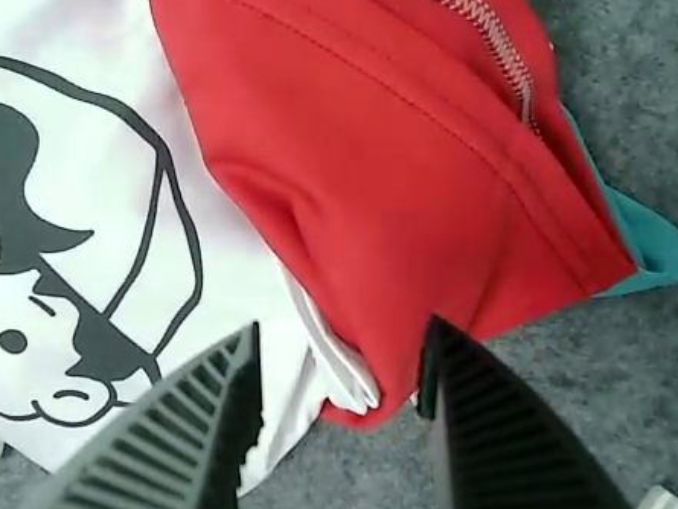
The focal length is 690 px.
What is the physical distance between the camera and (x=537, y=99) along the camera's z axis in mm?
217

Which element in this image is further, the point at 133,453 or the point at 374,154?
the point at 374,154

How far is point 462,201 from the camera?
0.638 feet

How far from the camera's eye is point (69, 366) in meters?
0.22

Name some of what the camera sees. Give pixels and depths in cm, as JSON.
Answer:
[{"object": "teal shirt", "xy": [648, 249], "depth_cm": 24.2}, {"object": "red shirt", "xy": [364, 142], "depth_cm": 18.4}]

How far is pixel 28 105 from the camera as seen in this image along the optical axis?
0.658ft

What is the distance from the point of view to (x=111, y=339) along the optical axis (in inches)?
8.45

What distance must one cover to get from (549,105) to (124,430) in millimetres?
174

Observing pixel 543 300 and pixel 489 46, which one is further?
pixel 543 300

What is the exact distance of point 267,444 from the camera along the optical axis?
0.22 metres

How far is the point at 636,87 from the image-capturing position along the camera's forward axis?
0.26 m

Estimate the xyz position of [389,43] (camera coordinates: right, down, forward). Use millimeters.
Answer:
(13, -56, 181)

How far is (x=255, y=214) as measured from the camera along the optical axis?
0.20 meters

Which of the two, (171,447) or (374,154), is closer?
(171,447)

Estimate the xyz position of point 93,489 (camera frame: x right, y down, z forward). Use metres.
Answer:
(-0.031, 0.030, 0.088)

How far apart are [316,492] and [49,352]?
0.11 metres

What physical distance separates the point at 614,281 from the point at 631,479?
76 millimetres

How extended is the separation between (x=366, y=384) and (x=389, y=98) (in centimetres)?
8.1
